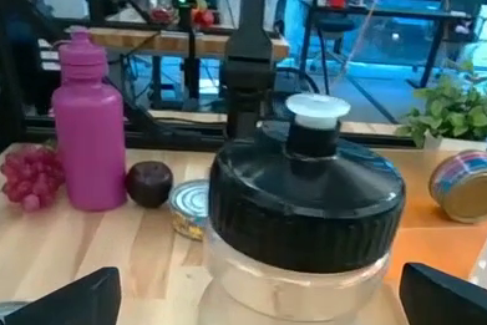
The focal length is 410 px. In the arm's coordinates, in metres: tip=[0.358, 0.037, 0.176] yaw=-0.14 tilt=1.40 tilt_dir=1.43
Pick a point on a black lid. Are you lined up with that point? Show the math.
Black lid: pixel (307, 194)
Going straight down, the gripper lands: below the image
Error right in the image ≈ 0.010 m
Error up in the image ≈ 0.020 m
Image right, in the arm's axes = (cos(yaw), sin(yaw)) = (cos(-0.14), sin(-0.14)) = (0.990, -0.140)
Image up, in the arm's axes = (-sin(yaw), cos(yaw)) = (0.140, 0.990)
Move = error right × image right + error up × image up = 0.010 × (0.990, -0.140) + 0.020 × (0.140, 0.990) = (0.013, 0.018) m
Target = tip + move = (0.358, 0.037) + (0.013, 0.018) = (0.371, 0.055) m
Distance to move = √(0.013² + 0.018²) = 0.022 m
Lined up (within 0.02 m)? 0.022 ≥ 0.02, so no
